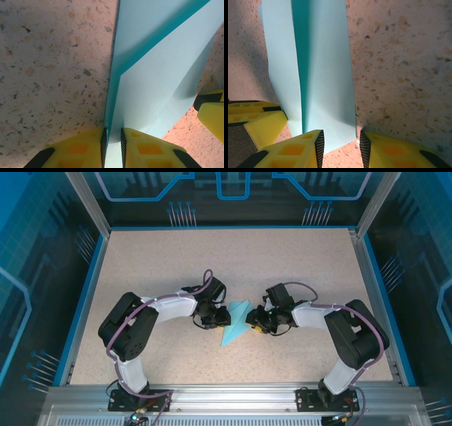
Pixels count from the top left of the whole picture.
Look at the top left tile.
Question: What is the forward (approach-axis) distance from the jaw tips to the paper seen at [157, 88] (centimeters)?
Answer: Around 2.3 centimeters.

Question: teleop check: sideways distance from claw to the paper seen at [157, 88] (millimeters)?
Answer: Right 33 millimeters.

